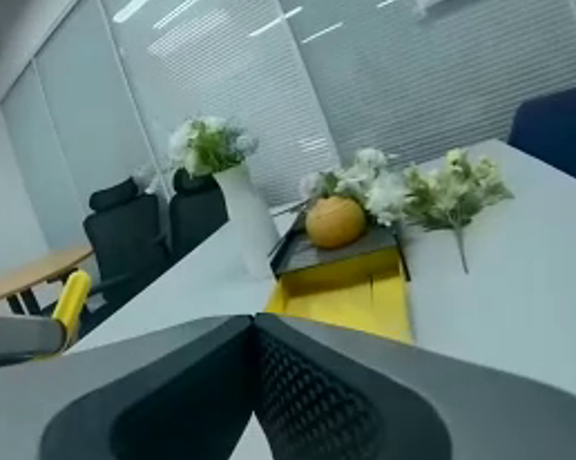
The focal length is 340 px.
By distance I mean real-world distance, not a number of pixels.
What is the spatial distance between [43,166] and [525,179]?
3542mm

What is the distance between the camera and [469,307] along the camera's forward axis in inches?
15.48

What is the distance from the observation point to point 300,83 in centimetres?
138.7

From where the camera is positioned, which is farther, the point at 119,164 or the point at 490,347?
the point at 119,164

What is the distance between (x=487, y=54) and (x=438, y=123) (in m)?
0.33

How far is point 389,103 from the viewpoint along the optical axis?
4.204 feet

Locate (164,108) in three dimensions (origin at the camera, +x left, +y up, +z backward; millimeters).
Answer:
(720, 689, -1777)

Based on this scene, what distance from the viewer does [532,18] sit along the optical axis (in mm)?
932

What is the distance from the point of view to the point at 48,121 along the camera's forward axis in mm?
2419

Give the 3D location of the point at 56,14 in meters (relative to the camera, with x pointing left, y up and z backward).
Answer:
(1.786, 1.582, -1.880)

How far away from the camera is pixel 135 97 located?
1846mm

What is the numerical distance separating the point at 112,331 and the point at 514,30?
1.56 metres

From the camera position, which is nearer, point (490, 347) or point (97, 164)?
point (490, 347)

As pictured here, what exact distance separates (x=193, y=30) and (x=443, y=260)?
1622mm

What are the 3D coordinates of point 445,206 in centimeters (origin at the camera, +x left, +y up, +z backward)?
(-27.9, 3.4, -58.0)

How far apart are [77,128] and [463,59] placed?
2.61 meters

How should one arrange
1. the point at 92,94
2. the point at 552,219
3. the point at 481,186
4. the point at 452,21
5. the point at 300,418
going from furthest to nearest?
the point at 92,94 → the point at 452,21 → the point at 481,186 → the point at 552,219 → the point at 300,418

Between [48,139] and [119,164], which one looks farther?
[48,139]

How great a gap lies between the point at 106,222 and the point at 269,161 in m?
1.13

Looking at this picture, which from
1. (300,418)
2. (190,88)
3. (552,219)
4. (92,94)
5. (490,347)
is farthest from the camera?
(92,94)

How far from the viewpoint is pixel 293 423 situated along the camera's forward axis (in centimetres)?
9.4

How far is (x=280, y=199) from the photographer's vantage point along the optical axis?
1.68 meters

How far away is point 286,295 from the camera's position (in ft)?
1.86
